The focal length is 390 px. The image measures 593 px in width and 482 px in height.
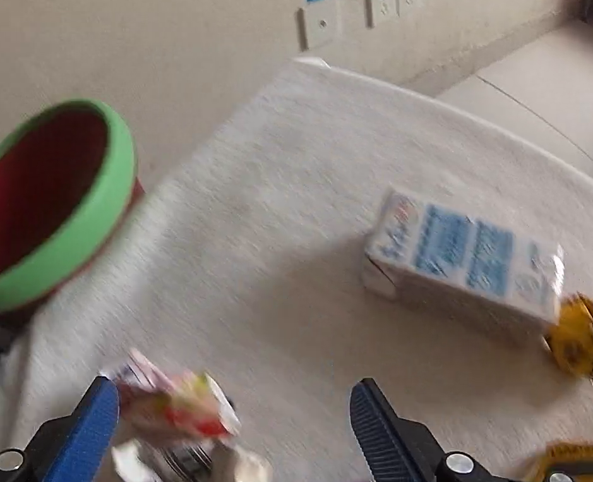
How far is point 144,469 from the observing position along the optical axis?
15.0cm

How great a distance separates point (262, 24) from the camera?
572mm

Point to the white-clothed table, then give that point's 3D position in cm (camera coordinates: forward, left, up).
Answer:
(295, 175), at (28.1, 0.0, 4.7)

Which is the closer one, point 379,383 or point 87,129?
point 379,383

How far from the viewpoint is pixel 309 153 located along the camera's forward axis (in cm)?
29.3

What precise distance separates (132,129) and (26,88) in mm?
185

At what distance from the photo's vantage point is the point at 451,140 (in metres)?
0.29

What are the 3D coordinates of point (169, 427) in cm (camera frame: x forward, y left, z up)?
(15.5, 5.6, -8.5)

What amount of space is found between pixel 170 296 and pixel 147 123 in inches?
16.40

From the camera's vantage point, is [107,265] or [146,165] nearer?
[107,265]

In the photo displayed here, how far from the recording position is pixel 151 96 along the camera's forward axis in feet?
1.75

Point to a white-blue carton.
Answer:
[463, 265]

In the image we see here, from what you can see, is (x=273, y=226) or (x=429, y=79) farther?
(x=429, y=79)

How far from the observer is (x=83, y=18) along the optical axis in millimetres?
384

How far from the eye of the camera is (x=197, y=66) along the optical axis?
55.1 cm

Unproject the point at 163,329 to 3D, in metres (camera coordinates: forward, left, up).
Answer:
(0.223, 0.081, -0.054)

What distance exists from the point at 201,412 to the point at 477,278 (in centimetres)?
14.8

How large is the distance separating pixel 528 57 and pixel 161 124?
1.35 metres

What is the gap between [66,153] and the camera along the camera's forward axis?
376 millimetres
